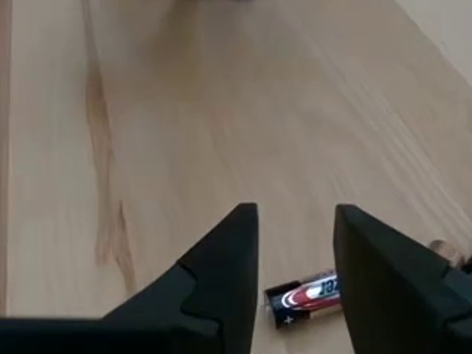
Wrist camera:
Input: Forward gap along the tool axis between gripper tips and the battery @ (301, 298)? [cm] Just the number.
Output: 4.0
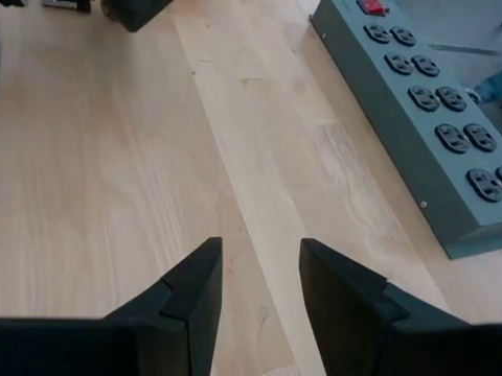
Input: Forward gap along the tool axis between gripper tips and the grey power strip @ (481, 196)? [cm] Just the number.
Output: 15.9
